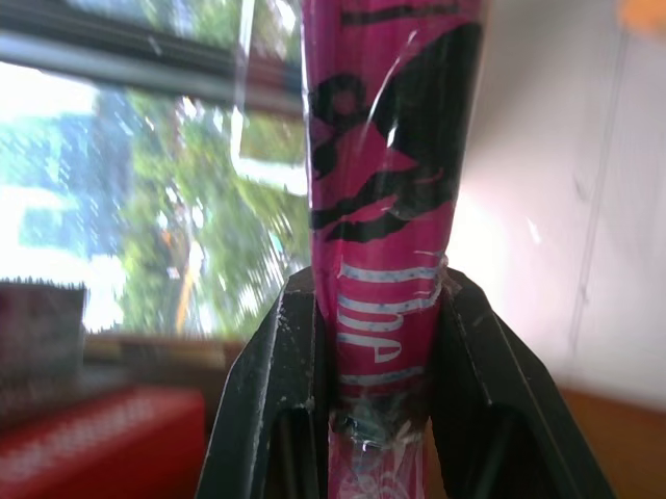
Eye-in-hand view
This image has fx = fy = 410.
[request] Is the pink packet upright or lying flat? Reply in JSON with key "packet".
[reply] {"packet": "upright"}
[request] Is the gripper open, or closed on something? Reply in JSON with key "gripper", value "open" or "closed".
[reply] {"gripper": "closed"}
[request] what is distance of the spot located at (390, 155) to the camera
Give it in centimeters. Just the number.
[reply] 5.6
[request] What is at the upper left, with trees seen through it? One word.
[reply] Window
